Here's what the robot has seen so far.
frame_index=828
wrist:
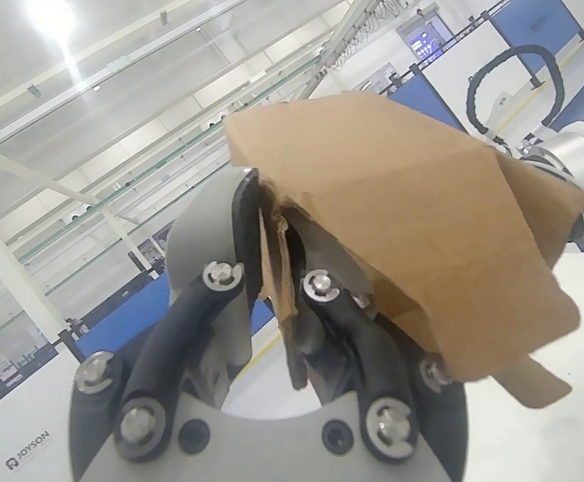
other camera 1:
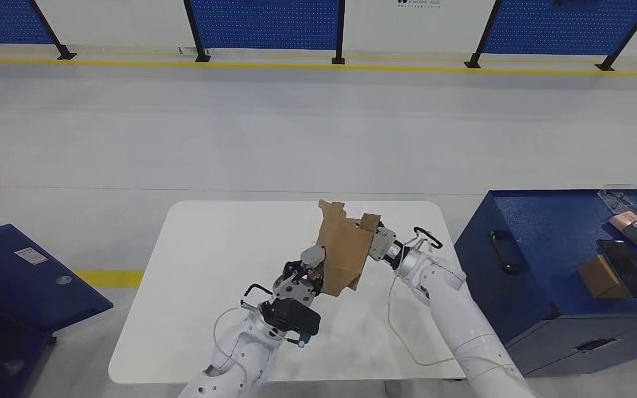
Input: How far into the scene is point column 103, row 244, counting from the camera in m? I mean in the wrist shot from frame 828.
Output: 5.8 m
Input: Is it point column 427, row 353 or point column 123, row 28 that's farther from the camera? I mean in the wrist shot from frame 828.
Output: point column 123, row 28
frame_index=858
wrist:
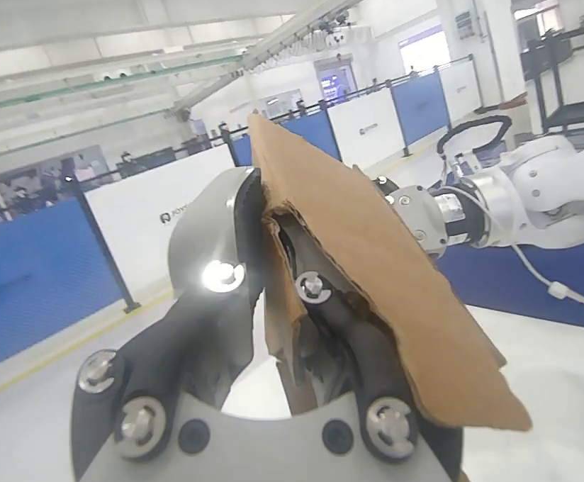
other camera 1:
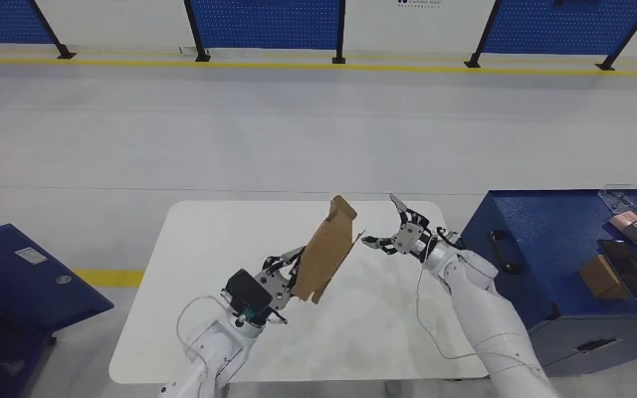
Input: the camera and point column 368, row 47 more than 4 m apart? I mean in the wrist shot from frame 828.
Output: yep
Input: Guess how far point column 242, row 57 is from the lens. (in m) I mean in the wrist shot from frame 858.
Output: 6.1 m
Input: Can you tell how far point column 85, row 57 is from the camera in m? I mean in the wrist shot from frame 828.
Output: 4.2 m
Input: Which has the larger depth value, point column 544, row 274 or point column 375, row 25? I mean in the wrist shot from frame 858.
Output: point column 375, row 25
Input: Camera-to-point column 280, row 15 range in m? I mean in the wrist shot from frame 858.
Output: 6.3 m
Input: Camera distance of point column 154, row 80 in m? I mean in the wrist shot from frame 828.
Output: 5.4 m
